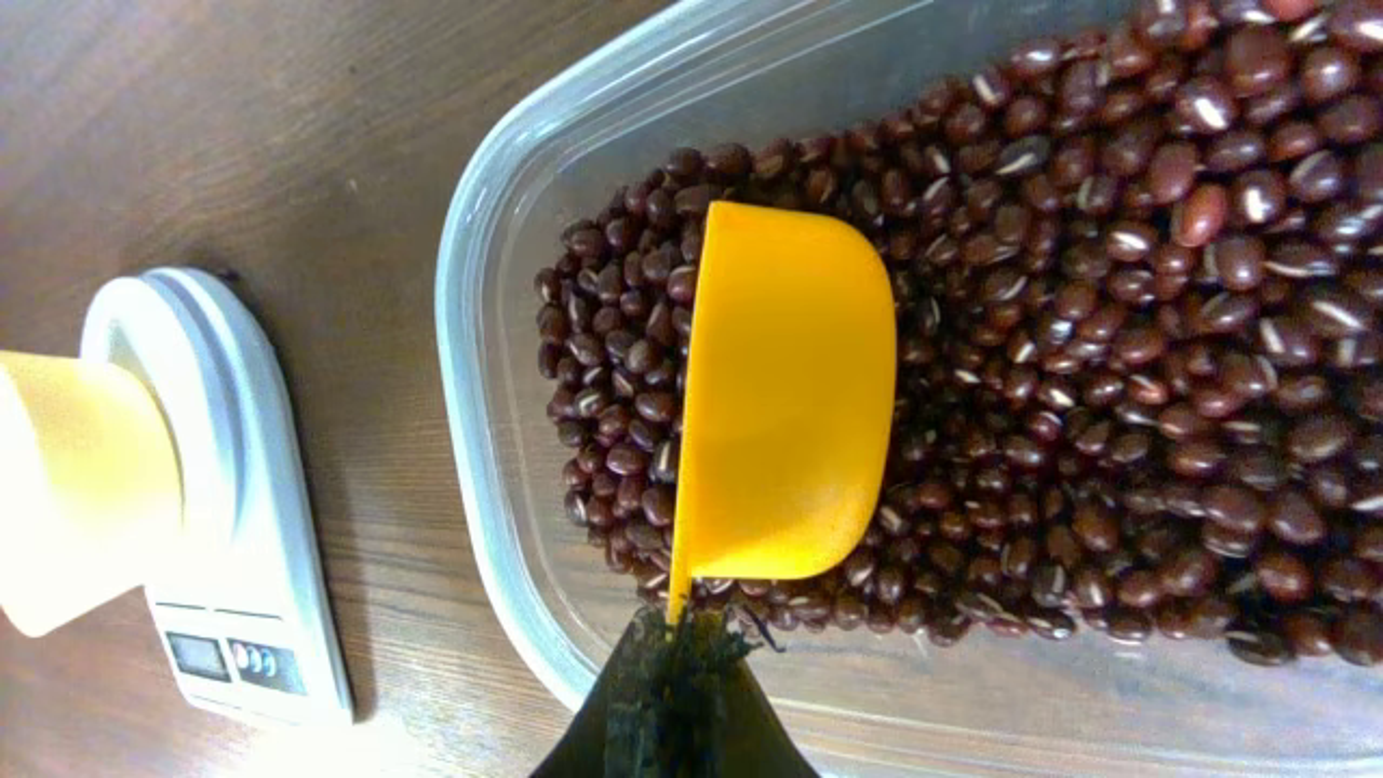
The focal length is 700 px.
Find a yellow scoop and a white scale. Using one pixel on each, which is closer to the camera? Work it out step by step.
Yellow scoop: pixel (794, 353), depth ≈ 9.8 cm
White scale: pixel (238, 595), depth ≈ 31.4 cm
Depths: 9.8 < 31.4
Answer: yellow scoop
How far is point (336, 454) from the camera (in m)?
0.297
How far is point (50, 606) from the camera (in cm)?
26.8
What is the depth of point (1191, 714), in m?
0.139
